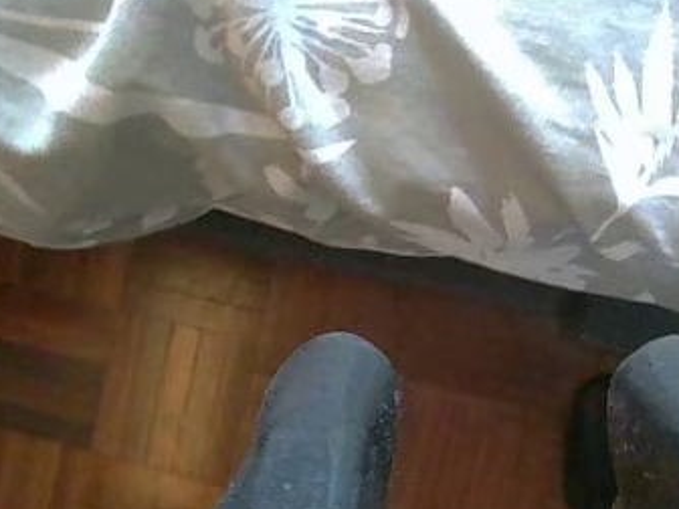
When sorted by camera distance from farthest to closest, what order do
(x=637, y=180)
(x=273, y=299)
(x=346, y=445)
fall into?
(x=273, y=299), (x=637, y=180), (x=346, y=445)

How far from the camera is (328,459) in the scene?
0.069m

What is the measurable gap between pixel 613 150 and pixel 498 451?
0.501 metres

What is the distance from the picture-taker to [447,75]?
0.195m

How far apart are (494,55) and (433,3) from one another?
1.8 cm

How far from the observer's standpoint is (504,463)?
0.648 m

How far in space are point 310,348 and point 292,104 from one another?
0.408 ft

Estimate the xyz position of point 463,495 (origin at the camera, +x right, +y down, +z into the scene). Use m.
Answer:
(0.102, 0.199, 0.654)

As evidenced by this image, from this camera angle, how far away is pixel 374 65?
0.660ft

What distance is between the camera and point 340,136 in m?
0.215

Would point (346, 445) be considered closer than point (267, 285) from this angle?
Yes

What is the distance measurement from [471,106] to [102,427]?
616 mm

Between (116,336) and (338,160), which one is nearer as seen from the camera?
(338,160)

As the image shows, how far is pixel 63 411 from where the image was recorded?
74.3 cm

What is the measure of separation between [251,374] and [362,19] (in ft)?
1.761

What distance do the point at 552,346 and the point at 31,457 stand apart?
0.466 meters

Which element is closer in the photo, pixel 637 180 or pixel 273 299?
pixel 637 180

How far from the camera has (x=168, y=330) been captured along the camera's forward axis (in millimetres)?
725

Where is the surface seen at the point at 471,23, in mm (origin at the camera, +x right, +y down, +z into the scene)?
(30, -52, 188)

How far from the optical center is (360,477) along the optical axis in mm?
70

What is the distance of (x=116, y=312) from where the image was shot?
2.415 ft

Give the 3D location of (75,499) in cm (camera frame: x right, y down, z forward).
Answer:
(-23.0, 21.7, 73.5)

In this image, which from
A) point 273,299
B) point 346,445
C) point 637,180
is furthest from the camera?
point 273,299
